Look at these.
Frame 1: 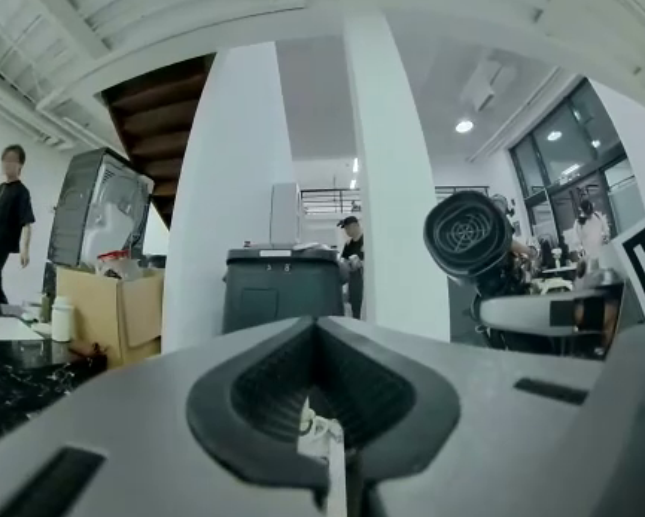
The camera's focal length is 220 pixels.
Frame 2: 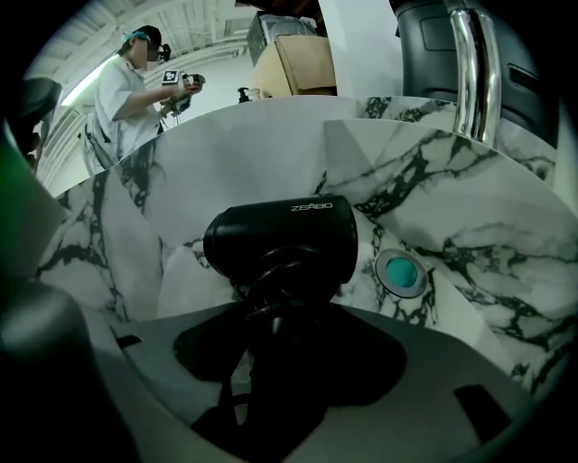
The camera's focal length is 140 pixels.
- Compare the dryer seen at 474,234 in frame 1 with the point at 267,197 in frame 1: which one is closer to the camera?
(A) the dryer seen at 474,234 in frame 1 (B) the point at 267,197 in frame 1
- A
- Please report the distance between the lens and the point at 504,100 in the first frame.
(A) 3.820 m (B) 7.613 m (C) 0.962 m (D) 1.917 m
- A
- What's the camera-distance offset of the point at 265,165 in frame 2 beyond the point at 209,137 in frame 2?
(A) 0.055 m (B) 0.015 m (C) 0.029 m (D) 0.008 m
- A
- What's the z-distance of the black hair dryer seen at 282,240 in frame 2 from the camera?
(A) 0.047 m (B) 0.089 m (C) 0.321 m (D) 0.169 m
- B
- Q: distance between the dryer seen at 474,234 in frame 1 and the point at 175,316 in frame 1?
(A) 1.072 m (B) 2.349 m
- A
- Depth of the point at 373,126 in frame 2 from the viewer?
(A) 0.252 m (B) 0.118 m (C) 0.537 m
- B
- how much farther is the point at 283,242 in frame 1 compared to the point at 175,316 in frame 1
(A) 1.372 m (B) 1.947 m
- A
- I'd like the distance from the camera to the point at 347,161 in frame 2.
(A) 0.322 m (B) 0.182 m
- B
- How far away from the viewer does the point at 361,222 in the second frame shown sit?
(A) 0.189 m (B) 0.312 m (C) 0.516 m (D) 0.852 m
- A
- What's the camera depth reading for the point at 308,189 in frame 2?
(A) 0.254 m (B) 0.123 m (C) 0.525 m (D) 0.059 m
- A
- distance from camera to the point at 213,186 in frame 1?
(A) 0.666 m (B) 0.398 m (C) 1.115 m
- C
